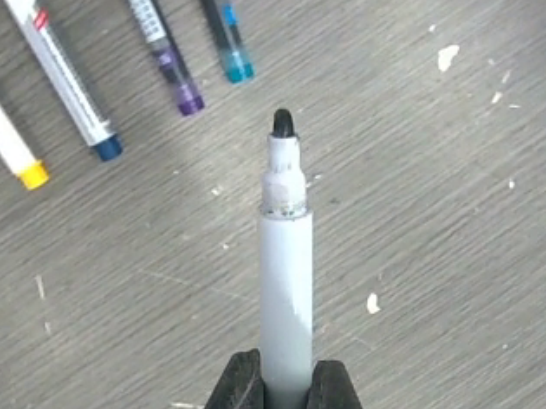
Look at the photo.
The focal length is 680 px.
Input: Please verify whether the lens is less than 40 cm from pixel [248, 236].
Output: Yes
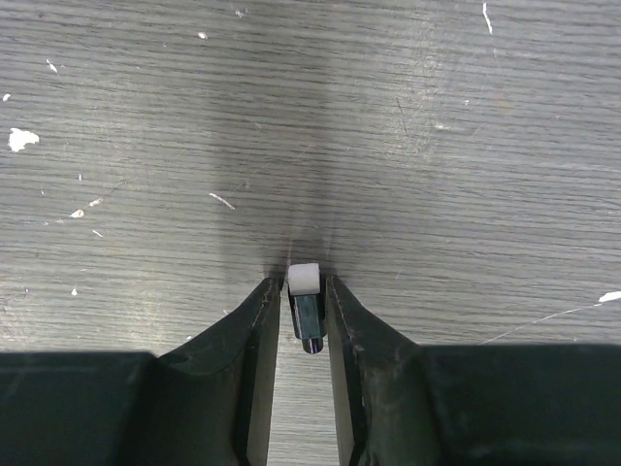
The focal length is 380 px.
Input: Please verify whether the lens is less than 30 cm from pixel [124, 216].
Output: Yes
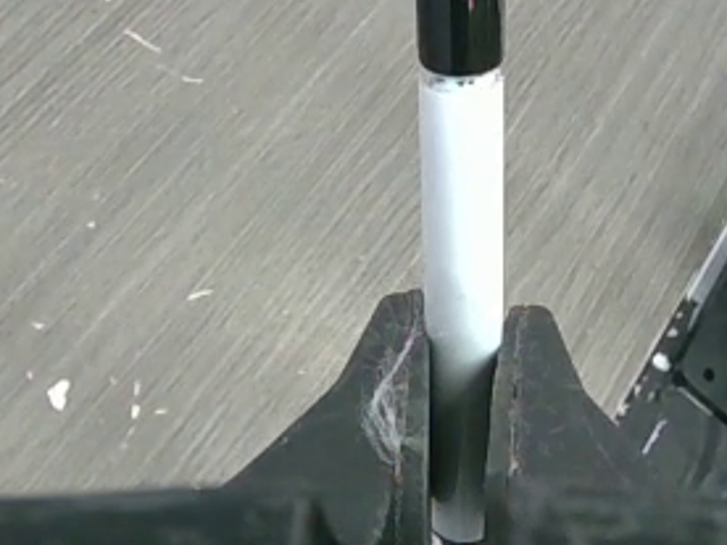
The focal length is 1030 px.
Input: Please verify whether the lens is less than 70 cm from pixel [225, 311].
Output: Yes
